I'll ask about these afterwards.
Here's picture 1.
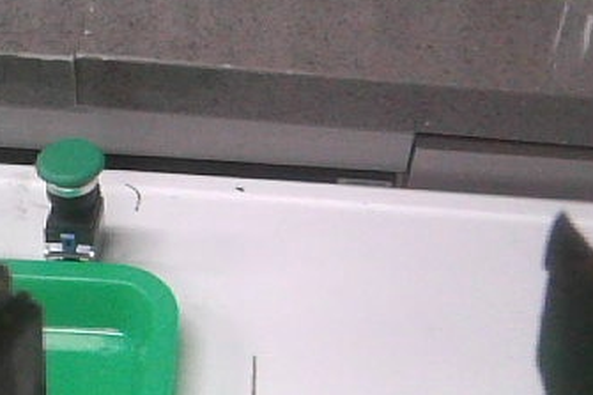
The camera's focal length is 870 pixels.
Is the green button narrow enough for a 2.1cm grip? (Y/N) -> N
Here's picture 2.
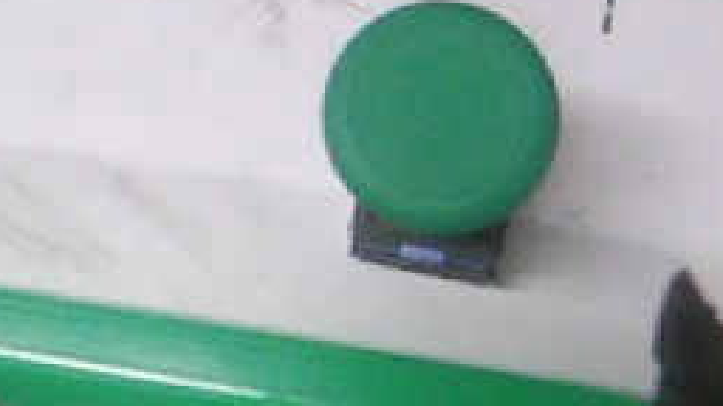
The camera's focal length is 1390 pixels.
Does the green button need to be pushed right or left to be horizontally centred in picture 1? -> right
